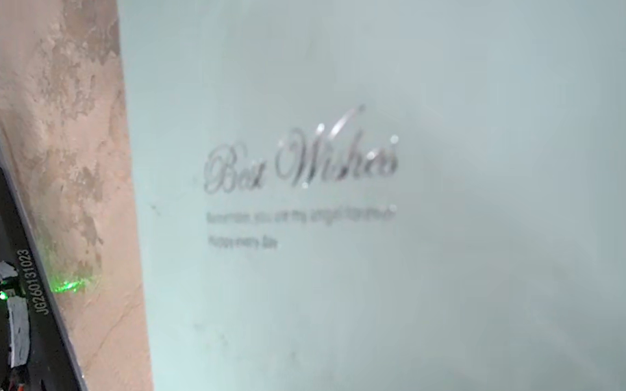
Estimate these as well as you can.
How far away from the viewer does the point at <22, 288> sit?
24 cm.

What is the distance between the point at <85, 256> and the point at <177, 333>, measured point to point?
14 cm.

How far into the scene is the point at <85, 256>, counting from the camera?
21 cm.

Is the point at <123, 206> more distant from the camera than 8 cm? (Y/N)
Y.

